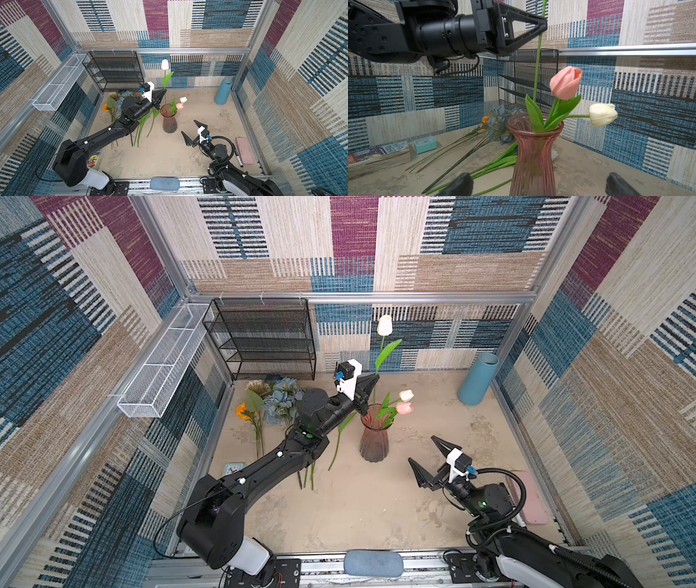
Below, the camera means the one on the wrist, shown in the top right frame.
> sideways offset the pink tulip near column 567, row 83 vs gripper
right: 3 cm
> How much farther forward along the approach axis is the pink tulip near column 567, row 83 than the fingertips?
10 cm
